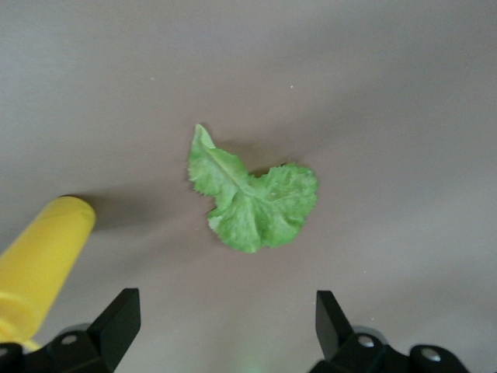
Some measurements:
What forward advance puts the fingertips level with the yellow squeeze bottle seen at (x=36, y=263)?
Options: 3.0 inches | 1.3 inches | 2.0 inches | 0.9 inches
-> 2.0 inches
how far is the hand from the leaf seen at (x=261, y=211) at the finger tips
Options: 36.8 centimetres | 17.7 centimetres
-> 17.7 centimetres
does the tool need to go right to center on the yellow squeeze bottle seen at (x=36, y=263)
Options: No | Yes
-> No
